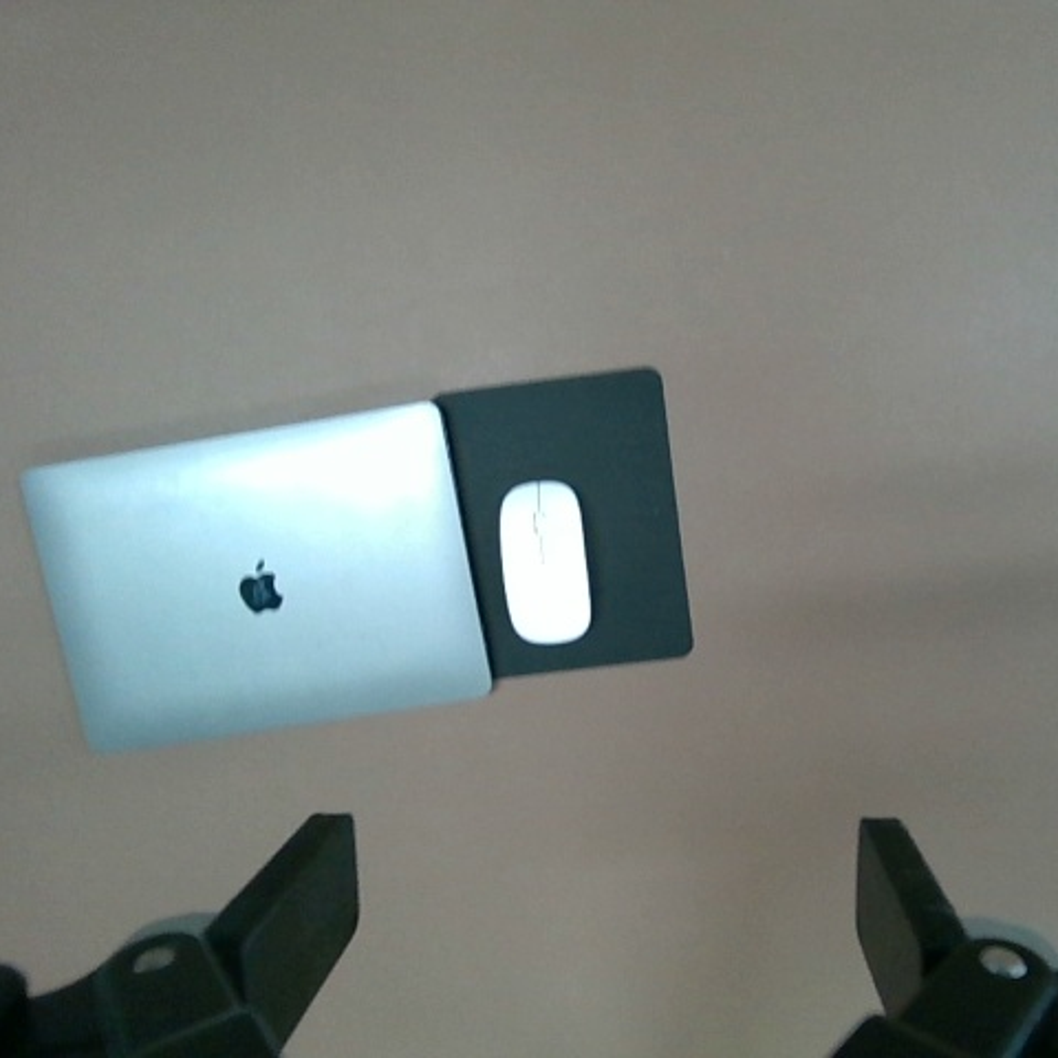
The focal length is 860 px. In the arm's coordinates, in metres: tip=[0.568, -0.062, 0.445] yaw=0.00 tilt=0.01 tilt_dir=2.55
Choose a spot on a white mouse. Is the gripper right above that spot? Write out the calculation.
White mouse: at (541, 560)
Where the gripper would land: (648, 572)
Offset right in the picture: about -0.073 m
Offset up in the picture: about 0.012 m
Picture right, in the arm's axes = (cos(yaw), sin(yaw)) = (cos(0.00), sin(0.00)) = (1.000, 0.000)
Picture up, in the arm's axes = (-sin(yaw), cos(yaw)) = (0.000, 1.000)
Move = offset right * picture right + offset up * picture up = -0.073 * (1.000, 0.000) + 0.012 * (0.000, 1.000) = (-0.073, 0.012) m
Goal = tip + move = (0.568, -0.062) + (-0.073, 0.012) = (0.495, -0.050) m
Length of the move = sqrt((-0.073)^2 + 0.012^2) = 0.074 m
Lined up (within 0.02 m)? 0.074 >= 0.02, so no
